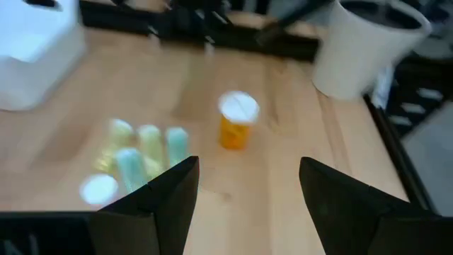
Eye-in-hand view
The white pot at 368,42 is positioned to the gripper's right.
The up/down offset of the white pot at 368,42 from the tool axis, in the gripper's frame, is 0.062 meters up.
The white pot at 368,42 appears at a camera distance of 0.317 meters.
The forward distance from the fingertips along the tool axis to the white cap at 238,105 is 0.167 meters.
